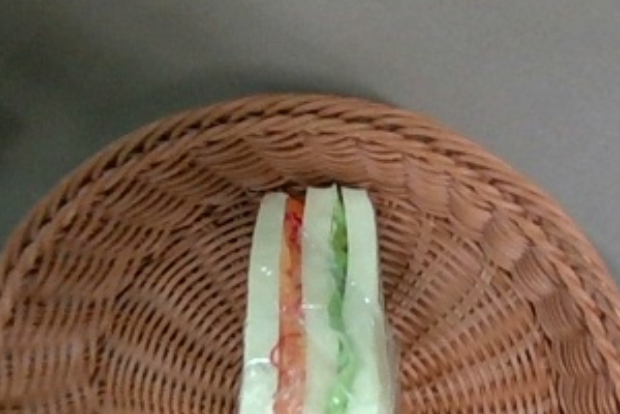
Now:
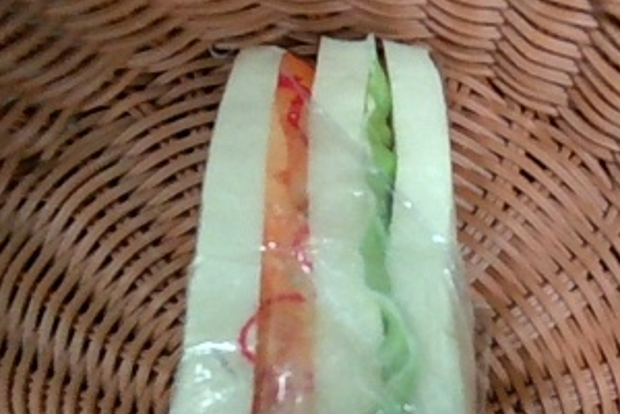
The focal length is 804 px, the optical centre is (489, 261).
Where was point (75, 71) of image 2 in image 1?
[173, 210]
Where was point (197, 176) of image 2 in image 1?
[243, 266]
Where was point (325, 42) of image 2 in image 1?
[309, 190]
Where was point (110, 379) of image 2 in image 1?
[198, 384]
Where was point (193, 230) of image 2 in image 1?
[242, 297]
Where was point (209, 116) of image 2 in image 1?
[247, 230]
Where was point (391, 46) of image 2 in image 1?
[345, 190]
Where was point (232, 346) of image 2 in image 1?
[267, 360]
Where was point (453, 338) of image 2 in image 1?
[374, 351]
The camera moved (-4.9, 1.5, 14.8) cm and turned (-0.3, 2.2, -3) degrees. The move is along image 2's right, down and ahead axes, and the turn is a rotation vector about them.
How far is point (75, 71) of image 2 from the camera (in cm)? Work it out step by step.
Match in image 1: (173, 210)
Lens distortion: small
Corrected for the turn = (173, 210) rotated by (0.3, -2.2, 3) degrees = (140, 187)
Parallax in y = 187 - 71 = 116 px
Pixels from centre = 187 - 261 = -74 px
Depth = (focal length × move down - pixels from centre × move ahead) / parallax = (804 × 1.5 - (-74) × 14.8) / 116 = (1206 - (-1095.2)) / 116 = 2301.2 / 116 = 19.8 cm
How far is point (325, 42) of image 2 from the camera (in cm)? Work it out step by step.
Match in image 1: (309, 190)
Lens distortion: small
Corrected for the turn = (309, 190) rotated by (0.3, -2.2, 3) degrees = (280, 175)
Parallax in y = 175 - 42 = 133 px
Pixels from centre = 175 - 261 = -86 px
Depth = (focal length × move down - pixels from centre × move ahead) / parallax = (804 × 1.5 - (-86) × 14.8) / 133 = (1206 - (-1272.8)) / 133 = 2478.8 / 133 = 18.6 cm
